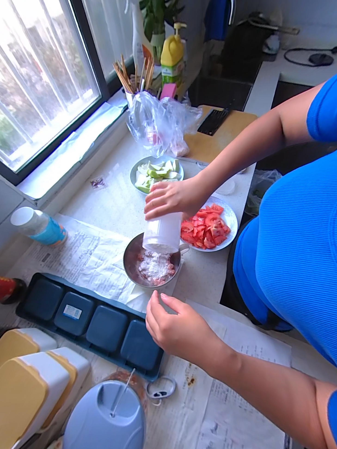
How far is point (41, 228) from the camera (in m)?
0.45
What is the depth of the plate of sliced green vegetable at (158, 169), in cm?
62.8
